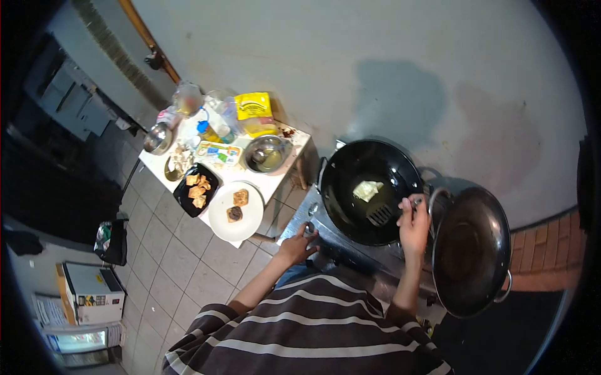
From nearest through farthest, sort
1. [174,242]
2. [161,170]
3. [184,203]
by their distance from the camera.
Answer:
[184,203] < [161,170] < [174,242]

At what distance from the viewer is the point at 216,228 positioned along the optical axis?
2.447 ft

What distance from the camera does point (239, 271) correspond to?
4.569 feet

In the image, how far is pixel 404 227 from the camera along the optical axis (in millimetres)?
340

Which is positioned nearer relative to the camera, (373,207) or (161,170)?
(373,207)

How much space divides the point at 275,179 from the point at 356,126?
0.40 meters

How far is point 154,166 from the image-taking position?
0.93m

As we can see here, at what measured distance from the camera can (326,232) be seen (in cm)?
58.8

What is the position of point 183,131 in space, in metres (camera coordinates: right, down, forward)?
(-0.675, -0.321, 0.971)

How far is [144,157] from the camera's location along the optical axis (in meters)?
0.95

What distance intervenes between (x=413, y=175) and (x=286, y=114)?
0.59m

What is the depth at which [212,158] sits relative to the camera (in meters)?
0.80

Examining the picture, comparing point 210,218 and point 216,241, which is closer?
point 210,218

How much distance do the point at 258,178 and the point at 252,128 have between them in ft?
0.74

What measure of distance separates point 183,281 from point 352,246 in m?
1.57

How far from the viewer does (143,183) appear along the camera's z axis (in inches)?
67.50

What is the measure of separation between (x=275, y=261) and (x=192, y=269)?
55.52 inches

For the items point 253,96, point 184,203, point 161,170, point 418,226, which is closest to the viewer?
point 418,226

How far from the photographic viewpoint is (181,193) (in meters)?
0.82

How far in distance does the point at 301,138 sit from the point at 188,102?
2.452 feet

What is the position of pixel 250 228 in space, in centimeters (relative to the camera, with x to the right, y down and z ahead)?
(-19.0, 17.2, 74.7)

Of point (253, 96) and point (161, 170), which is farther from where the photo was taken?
point (161, 170)

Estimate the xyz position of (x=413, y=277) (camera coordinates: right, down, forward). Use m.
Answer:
(0.238, 0.190, 0.311)
